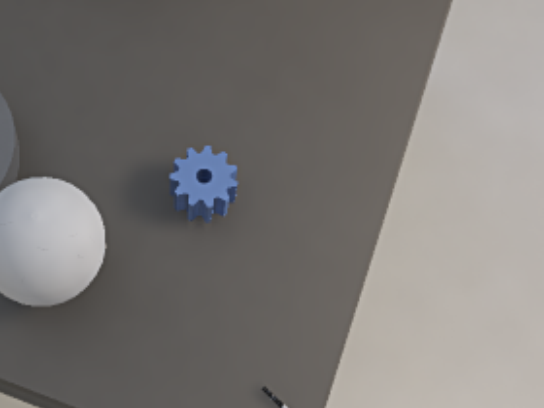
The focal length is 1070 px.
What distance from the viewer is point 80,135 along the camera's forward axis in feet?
1.993

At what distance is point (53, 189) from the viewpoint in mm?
526

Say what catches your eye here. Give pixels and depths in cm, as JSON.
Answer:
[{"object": "gear", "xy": [203, 183], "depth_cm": 57.9}]

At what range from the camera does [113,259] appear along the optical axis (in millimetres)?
579

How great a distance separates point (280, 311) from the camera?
1.893ft

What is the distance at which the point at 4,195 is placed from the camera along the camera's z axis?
525 mm
